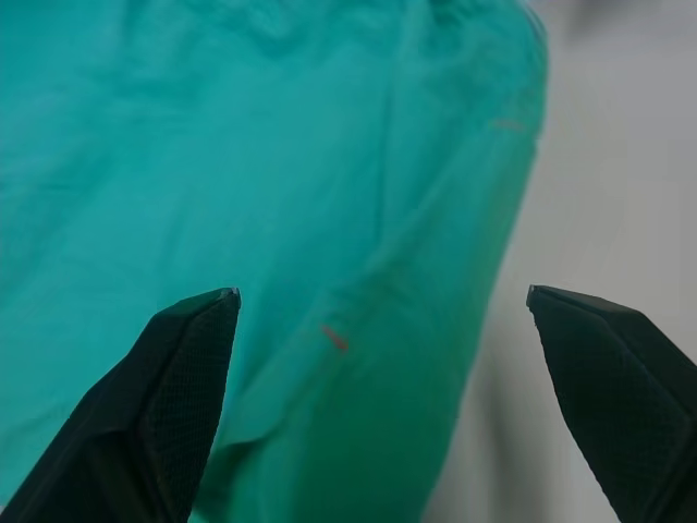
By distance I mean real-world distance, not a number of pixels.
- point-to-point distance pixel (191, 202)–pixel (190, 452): 13 cm
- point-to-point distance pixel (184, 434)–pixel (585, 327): 7 cm
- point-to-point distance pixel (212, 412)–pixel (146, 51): 20 cm
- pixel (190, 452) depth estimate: 7 cm
